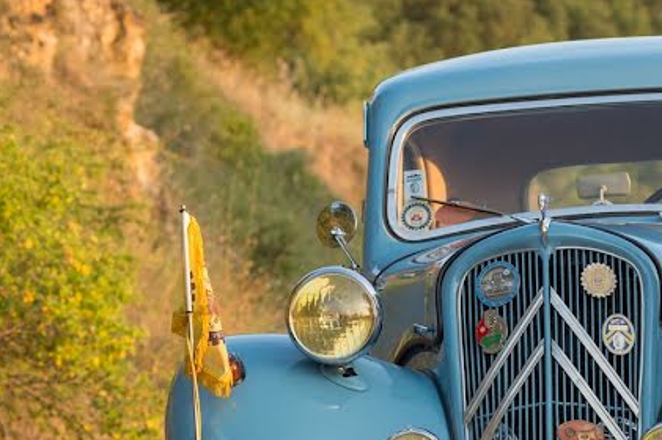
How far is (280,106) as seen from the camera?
29573mm

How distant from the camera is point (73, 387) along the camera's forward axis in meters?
11.4

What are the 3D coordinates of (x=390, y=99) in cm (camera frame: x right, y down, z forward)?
(24, -48, 825)

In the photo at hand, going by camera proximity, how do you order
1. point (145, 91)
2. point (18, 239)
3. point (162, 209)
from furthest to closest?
1. point (145, 91)
2. point (162, 209)
3. point (18, 239)

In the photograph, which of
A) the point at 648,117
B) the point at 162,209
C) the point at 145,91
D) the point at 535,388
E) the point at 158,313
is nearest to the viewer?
the point at 535,388

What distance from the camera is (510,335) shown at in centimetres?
620

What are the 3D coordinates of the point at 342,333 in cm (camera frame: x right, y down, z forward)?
(3, 35, 630)

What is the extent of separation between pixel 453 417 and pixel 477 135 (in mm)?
2023

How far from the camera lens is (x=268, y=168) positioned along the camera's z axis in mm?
25130

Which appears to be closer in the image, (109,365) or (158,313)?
(109,365)

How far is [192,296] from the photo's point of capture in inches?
240

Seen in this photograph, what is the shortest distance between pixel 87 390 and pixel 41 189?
121cm

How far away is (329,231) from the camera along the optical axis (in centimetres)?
776

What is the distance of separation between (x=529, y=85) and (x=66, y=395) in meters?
4.49

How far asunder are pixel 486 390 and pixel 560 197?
1.65m

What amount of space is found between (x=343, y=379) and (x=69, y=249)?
15.3ft

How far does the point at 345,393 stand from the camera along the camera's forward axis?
20.3ft

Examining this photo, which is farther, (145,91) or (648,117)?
(145,91)

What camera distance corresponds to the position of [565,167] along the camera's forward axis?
7.81 meters

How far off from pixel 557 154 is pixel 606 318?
1.79m

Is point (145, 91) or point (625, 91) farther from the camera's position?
point (145, 91)

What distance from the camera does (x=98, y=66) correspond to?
20.9 metres

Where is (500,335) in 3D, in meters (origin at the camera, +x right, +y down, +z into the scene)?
(0.51, 0.35, 6.23)
